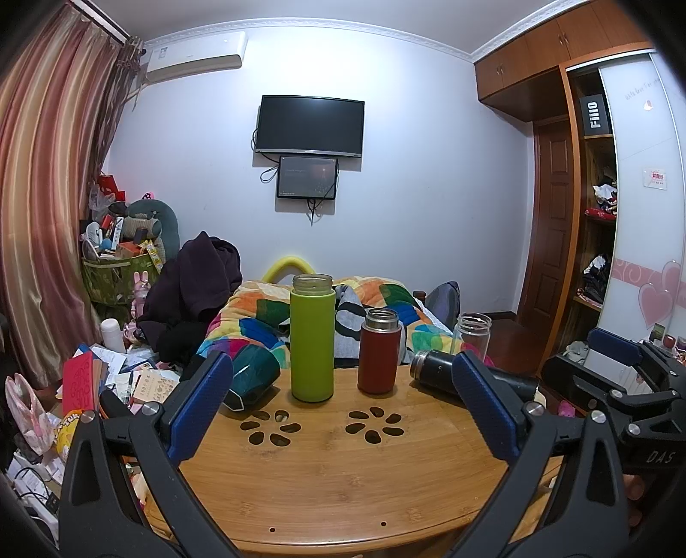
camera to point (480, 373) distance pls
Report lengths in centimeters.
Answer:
8.7 centimeters
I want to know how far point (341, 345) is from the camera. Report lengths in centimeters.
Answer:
59.8 centimeters
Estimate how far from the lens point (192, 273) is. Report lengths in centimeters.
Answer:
88.9 centimeters
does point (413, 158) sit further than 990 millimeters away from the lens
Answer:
Yes
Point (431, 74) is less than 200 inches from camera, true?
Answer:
Yes
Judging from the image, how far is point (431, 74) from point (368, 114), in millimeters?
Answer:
760 millimeters
